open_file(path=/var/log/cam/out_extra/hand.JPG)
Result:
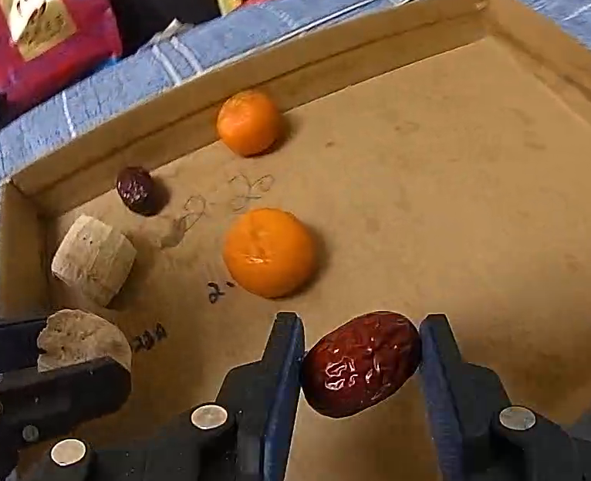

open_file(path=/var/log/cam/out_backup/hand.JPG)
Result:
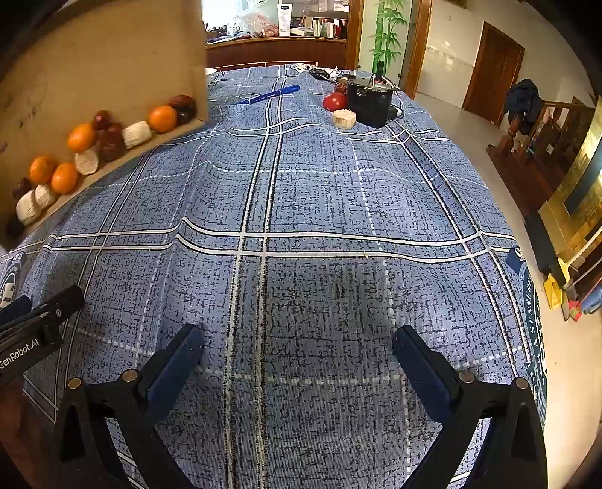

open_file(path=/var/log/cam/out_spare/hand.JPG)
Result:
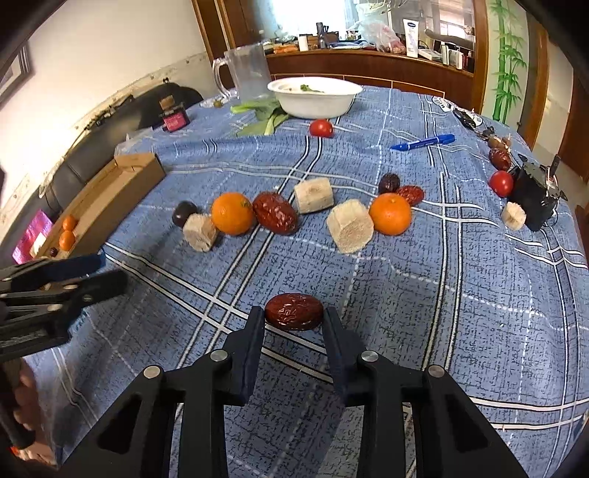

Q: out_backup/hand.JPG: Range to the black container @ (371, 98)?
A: Roughly 0.207 m.
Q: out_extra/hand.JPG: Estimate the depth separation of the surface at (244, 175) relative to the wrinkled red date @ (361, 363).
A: Just about 0.120 m.
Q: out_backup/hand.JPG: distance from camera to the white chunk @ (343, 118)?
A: The camera is 0.222 m from the white chunk @ (343, 118).
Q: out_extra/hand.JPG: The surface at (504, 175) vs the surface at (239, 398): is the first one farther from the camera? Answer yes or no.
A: Yes
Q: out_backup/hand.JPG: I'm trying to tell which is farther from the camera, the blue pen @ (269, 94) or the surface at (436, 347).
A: The more distant is the blue pen @ (269, 94).
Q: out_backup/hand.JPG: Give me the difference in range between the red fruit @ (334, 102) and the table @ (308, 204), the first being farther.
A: Around 0.083 m deeper.
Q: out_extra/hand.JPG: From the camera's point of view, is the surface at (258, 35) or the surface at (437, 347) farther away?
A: My answer is the surface at (258, 35).
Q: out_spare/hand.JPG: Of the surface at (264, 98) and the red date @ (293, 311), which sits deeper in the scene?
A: The surface at (264, 98), by depth.
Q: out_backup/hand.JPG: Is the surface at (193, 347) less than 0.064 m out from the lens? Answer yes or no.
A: No
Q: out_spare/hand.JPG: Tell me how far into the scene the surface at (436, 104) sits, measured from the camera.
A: The surface at (436, 104) sits about 0.316 m away.
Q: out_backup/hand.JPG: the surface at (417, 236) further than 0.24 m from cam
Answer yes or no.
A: No
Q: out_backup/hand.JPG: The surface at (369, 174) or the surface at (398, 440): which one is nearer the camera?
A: The surface at (398, 440) is the nearer one.
